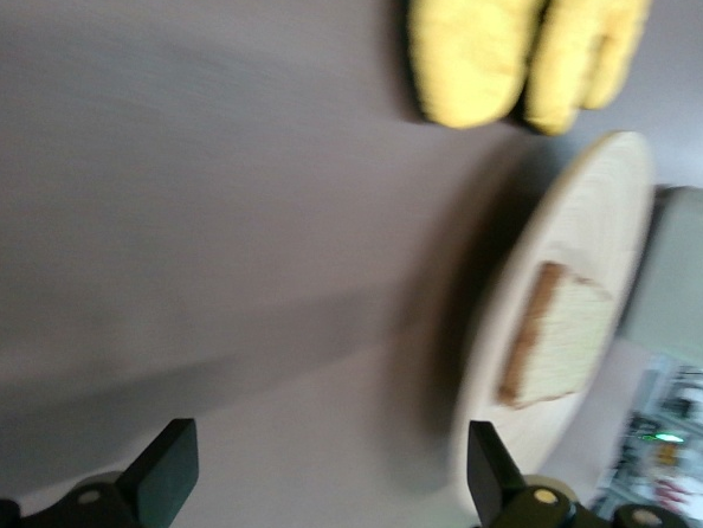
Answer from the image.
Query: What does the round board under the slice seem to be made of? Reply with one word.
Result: Wood
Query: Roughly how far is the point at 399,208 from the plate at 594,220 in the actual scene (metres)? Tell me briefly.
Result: The distance of the point at 399,208 from the plate at 594,220 is about 0.225 m.
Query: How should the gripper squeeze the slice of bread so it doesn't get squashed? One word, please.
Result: Gently
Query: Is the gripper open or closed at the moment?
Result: The gripper is open.
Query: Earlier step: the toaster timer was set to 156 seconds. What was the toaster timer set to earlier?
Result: 156 seconds
